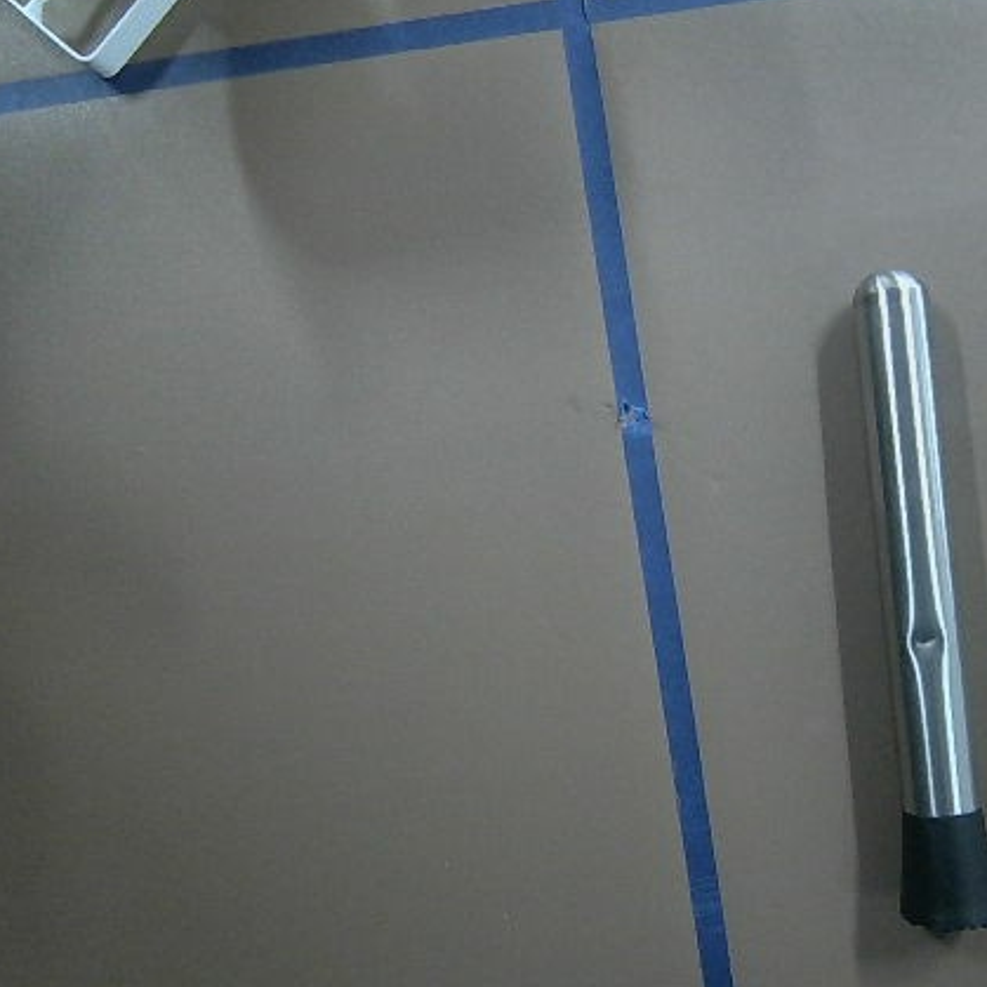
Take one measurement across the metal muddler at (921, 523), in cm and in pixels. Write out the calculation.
True size ~ 20.6 cm
Endpoints: (903, 274), (952, 932)
Size in pixels = sqrt((952 - 903)**2 + (932 - 274)**2) = 660 px
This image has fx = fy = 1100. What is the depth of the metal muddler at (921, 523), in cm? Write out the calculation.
Distance = focal length * true size / size in pixels = 1100 * 20.6 / 660 = 34.3 cm
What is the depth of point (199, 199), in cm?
35.9
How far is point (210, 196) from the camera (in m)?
0.359
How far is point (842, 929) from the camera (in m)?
0.366
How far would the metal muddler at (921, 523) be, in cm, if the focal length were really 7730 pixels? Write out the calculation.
Distance = focal length * true size / size in pixels = 7730 * 20.6 / 660 = 241.3 cm
